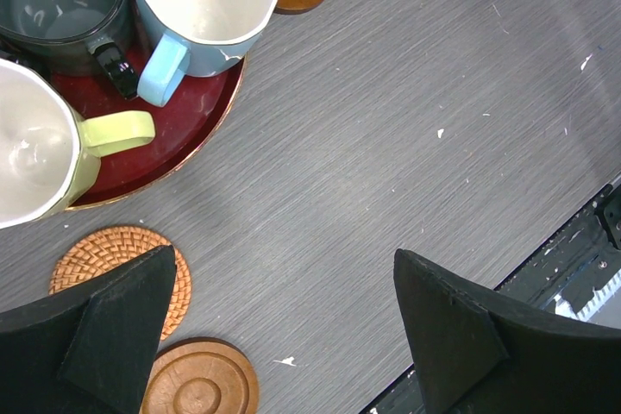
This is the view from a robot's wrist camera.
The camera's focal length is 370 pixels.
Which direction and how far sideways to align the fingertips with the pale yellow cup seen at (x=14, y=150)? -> 19.4 cm to the left.
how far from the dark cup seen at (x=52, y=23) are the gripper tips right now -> Something like 26.8 cm.
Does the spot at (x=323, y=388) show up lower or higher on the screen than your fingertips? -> The spot at (x=323, y=388) is lower in the image.
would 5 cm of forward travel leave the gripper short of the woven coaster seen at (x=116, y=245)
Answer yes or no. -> Yes
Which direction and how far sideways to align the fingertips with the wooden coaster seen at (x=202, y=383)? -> It comes to 7.5 cm to the left.
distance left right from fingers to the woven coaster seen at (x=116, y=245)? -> My estimate is 13.8 cm to the left.
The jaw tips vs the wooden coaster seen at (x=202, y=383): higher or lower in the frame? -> In the frame, the jaw tips appear higher than the wooden coaster seen at (x=202, y=383).
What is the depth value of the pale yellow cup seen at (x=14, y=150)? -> 26.3 cm or so.
